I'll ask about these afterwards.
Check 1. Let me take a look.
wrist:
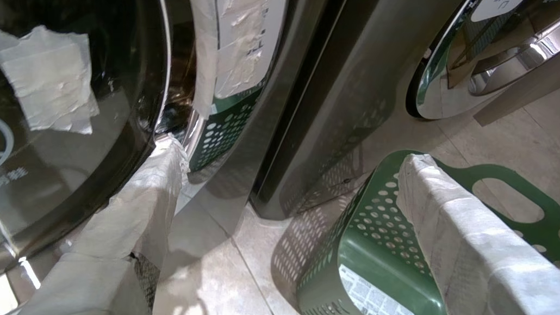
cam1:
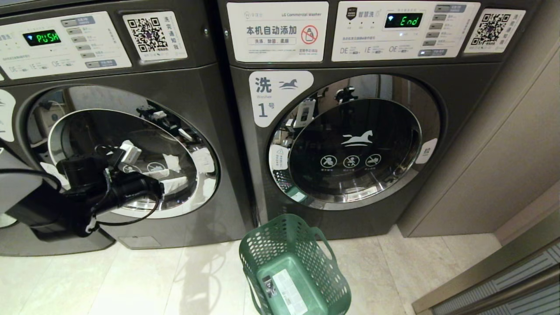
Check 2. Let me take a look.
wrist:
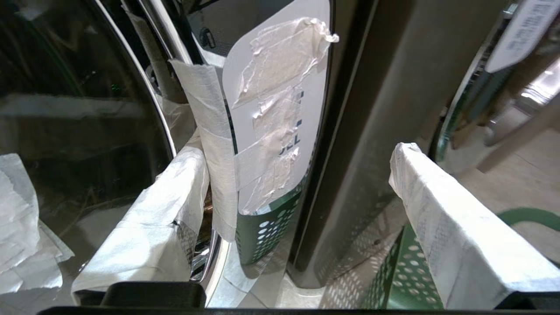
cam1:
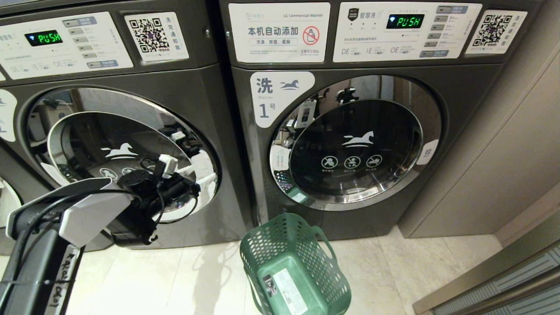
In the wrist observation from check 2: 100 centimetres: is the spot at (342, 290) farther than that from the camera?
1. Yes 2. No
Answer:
2
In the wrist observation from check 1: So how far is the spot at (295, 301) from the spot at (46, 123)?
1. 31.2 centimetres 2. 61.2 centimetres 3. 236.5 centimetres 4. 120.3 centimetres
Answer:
2
